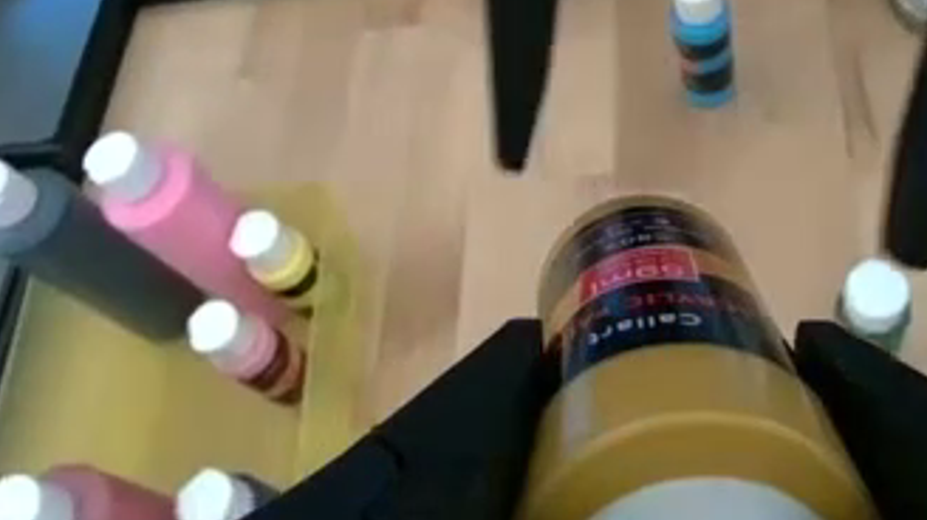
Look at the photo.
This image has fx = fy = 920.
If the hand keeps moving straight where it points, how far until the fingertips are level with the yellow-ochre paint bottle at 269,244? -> Estimated 34.3 centimetres.
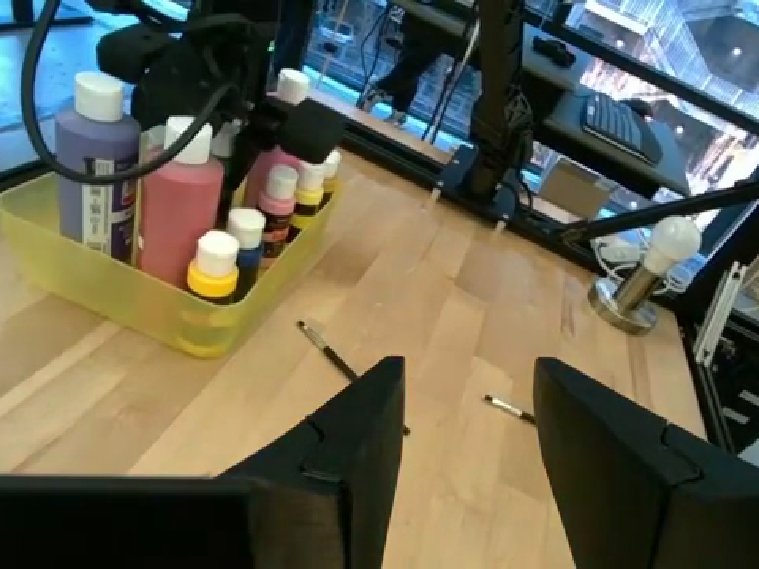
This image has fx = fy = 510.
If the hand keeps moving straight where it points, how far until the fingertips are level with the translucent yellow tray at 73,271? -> Estimated 24.7 centimetres.
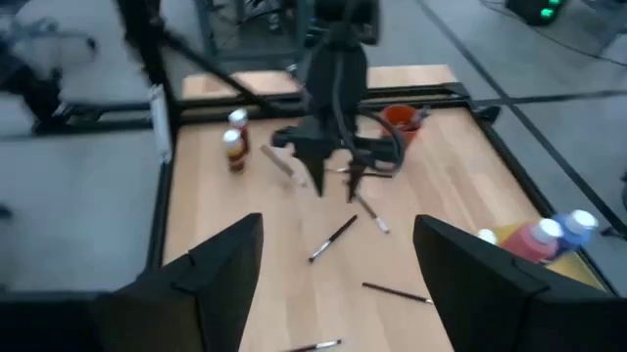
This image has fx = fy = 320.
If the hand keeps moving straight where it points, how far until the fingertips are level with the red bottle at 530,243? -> Estimated 27.8 centimetres.
